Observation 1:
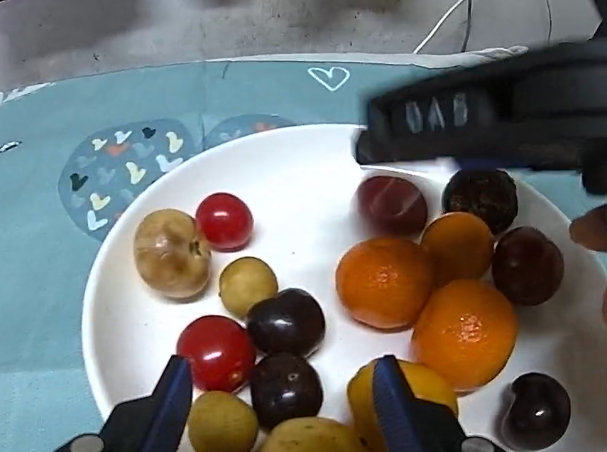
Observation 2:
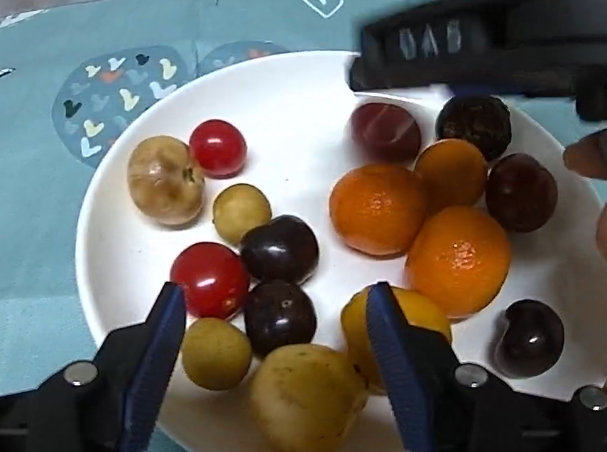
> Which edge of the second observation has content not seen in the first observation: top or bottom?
bottom
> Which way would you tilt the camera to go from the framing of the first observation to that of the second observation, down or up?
down
